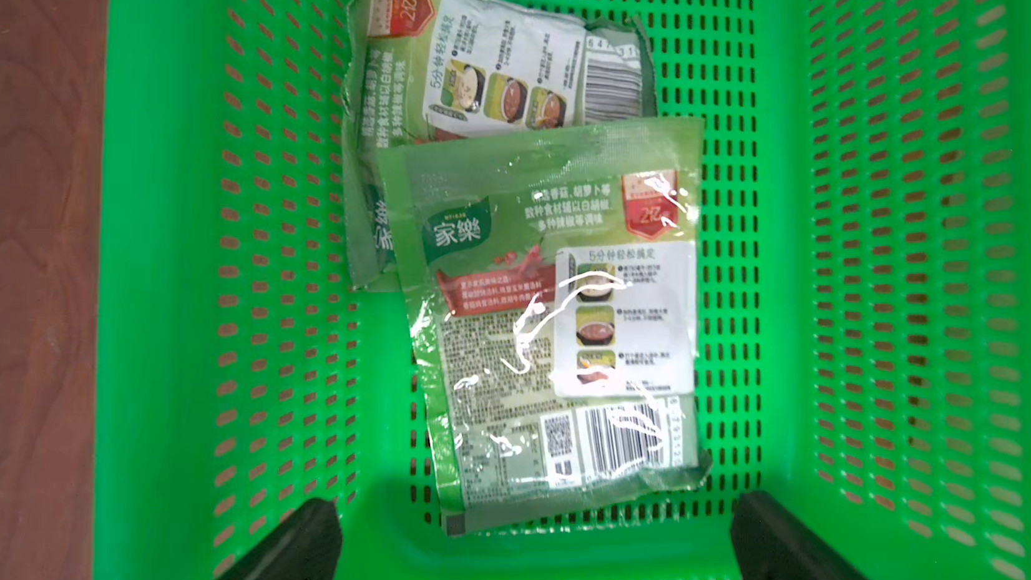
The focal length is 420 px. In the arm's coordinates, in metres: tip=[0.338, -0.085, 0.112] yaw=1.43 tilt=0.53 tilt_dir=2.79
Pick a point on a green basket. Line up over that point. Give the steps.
Green basket: pixel (884, 30)
Going straight down, the gripper lands at: (517, 405)
Error right in the image ≈ 0.146 m
Error up in the image ≈ 0.144 m
Image right, in the arm's axes = (cos(yaw), sin(yaw)) = (cos(1.43), sin(1.43)) = (0.140, 0.990)
Image up, in the arm's axes = (-sin(yaw), cos(yaw)) = (-0.990, 0.140)
Move = error right * image right + error up * image up = 0.146 * (0.140, 0.990) + 0.144 * (-0.990, 0.140) = (-0.122, 0.165) m
Target = tip + move = (0.338, -0.085) + (-0.122, 0.165) = (0.216, 0.080) m
Distance to move = sqrt((-0.122)^2 + 0.165^2) = 0.205 m
Lined up before moving (within 0.02 m)? 0.205 >= 0.02, so no
